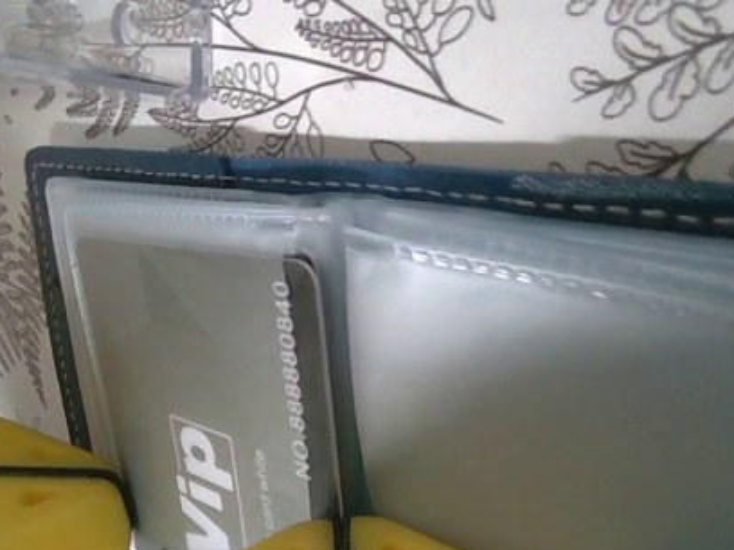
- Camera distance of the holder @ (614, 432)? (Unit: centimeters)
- 6.4 centimeters, roughly.
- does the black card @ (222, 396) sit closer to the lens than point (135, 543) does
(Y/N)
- Y.
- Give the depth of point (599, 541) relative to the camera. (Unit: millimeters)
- Estimated at 68 millimeters.
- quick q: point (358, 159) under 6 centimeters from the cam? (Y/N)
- N.
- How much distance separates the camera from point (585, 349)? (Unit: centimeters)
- Depth: 6.4 centimeters.
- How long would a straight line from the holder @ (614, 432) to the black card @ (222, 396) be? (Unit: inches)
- 2.2 inches or so.
